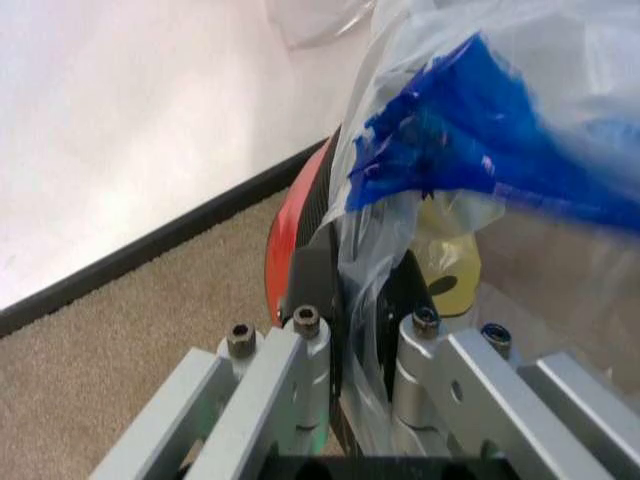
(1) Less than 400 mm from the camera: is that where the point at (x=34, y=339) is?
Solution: no
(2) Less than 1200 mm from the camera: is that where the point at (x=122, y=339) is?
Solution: yes
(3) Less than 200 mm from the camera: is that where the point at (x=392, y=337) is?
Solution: yes
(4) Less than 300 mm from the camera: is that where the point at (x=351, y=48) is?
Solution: no
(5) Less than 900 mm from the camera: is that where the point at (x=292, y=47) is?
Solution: yes
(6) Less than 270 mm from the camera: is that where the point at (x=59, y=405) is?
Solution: no
